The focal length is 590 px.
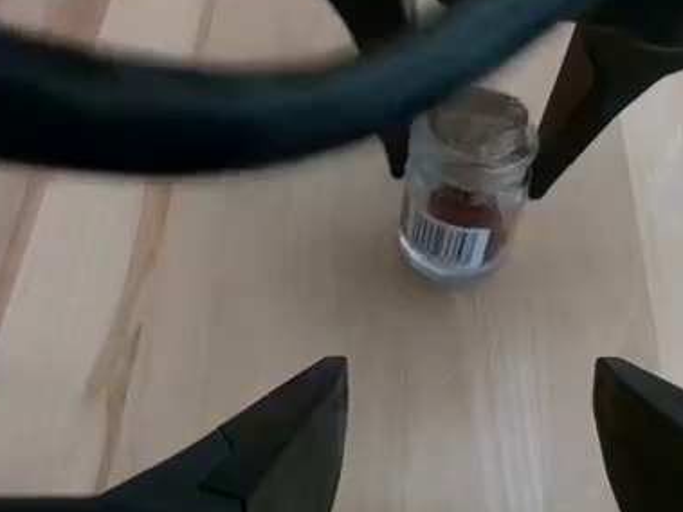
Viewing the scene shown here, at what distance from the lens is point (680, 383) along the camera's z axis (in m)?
0.196

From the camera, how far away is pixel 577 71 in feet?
0.549

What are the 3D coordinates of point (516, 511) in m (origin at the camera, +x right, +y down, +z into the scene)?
(0.056, 0.082, 0.179)

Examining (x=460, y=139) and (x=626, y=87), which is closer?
(x=626, y=87)

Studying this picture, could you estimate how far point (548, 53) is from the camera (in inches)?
10.63

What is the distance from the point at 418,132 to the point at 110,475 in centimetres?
14.4

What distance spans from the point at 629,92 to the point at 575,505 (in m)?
0.129

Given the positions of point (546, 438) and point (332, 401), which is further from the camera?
point (546, 438)

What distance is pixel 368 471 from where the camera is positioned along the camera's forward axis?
7.37 inches

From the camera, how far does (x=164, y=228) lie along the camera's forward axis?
0.232 m

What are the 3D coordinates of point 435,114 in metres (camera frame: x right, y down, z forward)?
(0.029, -0.043, 0.178)

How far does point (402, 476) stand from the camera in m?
0.186

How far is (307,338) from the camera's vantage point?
0.687 ft

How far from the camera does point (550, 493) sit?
0.181 meters

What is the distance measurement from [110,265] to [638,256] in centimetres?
20.1

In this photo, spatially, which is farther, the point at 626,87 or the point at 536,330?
the point at 536,330

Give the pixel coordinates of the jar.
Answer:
(464, 195)
